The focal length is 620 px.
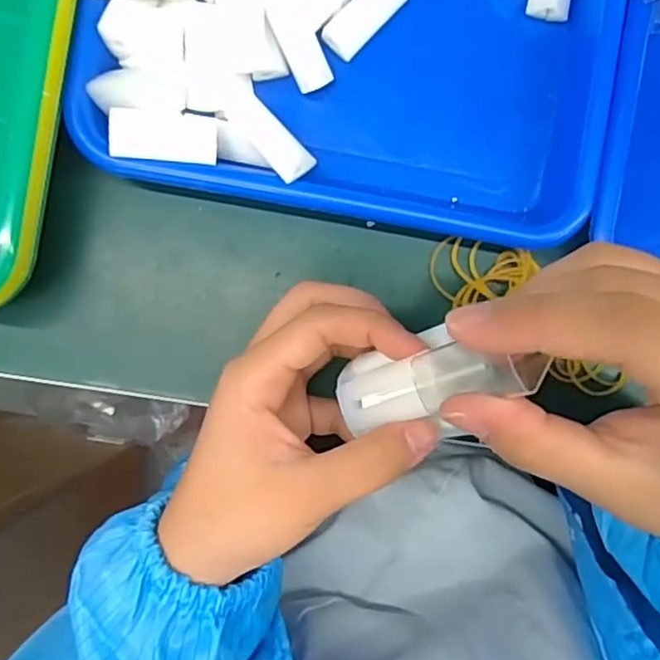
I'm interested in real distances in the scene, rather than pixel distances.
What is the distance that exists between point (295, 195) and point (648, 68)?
20.3cm

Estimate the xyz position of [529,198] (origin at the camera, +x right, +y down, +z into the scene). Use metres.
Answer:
(0.103, -0.068, 0.313)

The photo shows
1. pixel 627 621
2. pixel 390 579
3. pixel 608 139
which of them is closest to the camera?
pixel 627 621

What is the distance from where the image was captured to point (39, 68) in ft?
0.876

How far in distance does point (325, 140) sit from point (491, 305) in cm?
18.2

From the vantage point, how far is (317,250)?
0.319 m

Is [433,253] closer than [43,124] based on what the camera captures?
No

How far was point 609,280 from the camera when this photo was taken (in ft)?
0.532

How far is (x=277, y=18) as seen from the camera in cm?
29.1

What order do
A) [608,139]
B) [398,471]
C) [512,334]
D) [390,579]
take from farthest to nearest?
[390,579]
[608,139]
[398,471]
[512,334]

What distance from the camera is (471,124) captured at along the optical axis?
316 millimetres

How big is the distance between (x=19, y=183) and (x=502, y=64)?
236 mm

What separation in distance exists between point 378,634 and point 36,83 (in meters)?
0.303

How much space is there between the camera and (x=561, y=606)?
1.010 ft

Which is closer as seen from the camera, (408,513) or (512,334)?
(512,334)

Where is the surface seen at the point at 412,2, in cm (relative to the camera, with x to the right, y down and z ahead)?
(4.2, -16.4, 30.7)

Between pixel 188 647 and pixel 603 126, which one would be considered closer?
pixel 188 647

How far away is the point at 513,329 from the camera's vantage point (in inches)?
6.09

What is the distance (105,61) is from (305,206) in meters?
0.112

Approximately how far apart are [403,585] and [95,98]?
0.301 metres

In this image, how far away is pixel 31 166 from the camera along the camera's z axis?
27.0 centimetres

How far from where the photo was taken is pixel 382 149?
12.42 inches

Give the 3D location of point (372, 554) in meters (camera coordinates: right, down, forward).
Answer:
(0.025, 0.131, 0.365)
